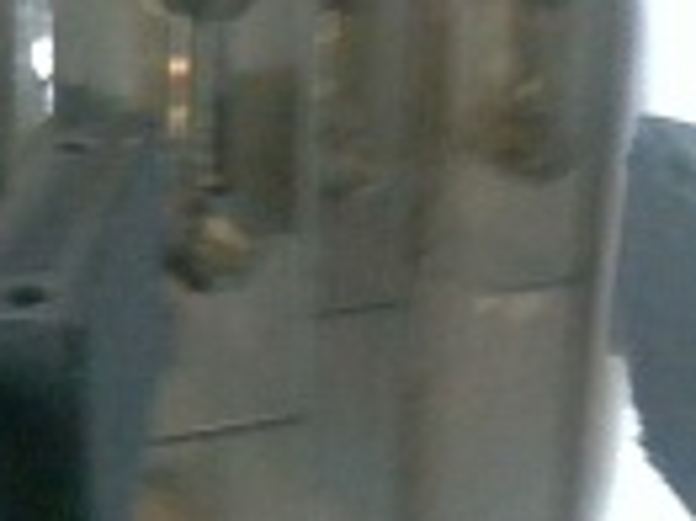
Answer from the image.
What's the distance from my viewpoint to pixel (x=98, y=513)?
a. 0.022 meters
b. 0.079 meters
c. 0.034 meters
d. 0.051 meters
b
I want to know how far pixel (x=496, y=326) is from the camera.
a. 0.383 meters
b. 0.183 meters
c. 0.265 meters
b
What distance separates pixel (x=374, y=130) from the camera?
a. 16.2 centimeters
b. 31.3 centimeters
a
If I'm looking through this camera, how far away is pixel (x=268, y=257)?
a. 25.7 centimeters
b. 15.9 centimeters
b
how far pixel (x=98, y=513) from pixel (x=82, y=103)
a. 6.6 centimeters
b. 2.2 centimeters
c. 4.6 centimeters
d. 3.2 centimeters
a
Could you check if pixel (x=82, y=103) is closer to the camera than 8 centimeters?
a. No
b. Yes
a
